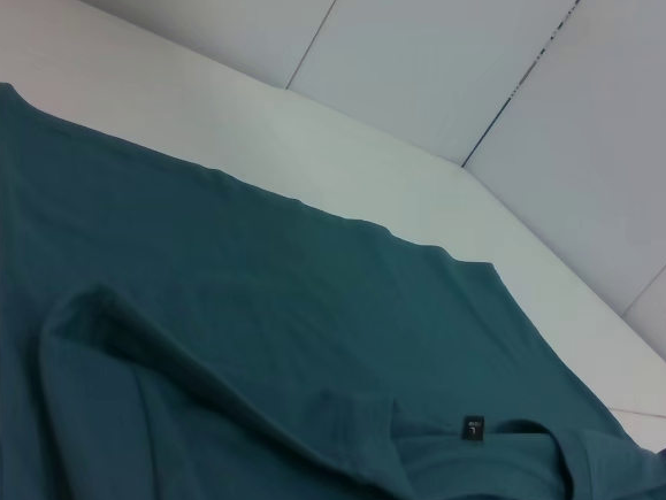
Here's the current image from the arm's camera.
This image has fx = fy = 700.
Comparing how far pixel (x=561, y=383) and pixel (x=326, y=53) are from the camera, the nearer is pixel (x=561, y=383).
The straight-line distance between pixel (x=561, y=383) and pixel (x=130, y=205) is four hundred four millimetres.
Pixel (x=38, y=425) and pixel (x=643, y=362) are seven hundred forty-eight millimetres apart.
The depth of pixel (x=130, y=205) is four hundred seventy-two millimetres.
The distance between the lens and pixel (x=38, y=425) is two hundred eighty-two millimetres.
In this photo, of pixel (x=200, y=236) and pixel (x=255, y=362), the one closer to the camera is pixel (x=255, y=362).
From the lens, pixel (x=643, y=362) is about eight hundred forty-seven millimetres away.
